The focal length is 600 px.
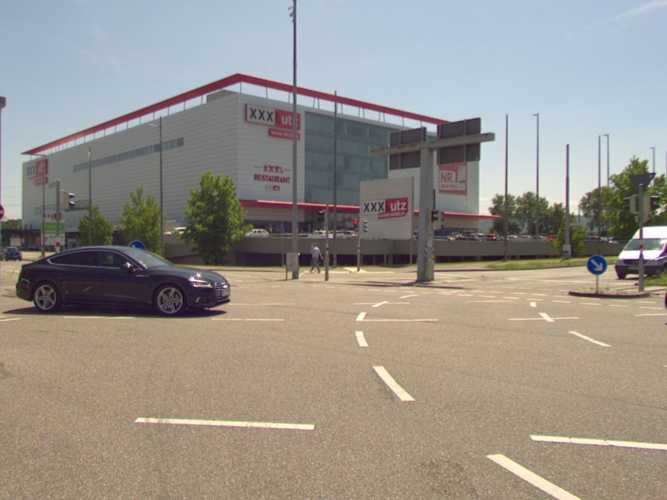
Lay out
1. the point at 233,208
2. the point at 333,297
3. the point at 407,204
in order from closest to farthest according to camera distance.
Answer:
the point at 333,297, the point at 407,204, the point at 233,208

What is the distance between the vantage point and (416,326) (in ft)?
36.6

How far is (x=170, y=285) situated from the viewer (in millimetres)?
11479

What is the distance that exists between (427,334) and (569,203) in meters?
48.7

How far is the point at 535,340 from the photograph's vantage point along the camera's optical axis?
378 inches

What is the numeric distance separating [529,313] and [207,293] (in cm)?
700

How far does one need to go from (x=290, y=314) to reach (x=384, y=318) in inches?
79.1

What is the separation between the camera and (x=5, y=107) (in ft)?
55.9

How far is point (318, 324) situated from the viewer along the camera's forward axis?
10.9 metres

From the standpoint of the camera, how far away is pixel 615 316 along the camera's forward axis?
42.9ft

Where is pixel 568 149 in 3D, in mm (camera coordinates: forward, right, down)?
(54686, 20130, -8568)

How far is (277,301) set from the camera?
16.2m

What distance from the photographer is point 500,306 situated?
49.9 feet

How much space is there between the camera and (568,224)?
179ft

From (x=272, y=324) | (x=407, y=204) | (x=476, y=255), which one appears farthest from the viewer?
(x=476, y=255)

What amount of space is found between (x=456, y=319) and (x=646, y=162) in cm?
6433

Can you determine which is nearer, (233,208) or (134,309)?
(134,309)

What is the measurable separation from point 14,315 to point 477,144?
19.4 meters

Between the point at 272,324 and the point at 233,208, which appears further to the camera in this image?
the point at 233,208

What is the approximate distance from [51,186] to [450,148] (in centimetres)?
1631

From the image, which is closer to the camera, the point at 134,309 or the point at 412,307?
the point at 134,309

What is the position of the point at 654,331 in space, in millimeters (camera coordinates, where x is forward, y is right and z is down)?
(11056, 5424, 1344)

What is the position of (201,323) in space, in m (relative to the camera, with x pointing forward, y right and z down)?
(10.47, -2.35, 1.28)
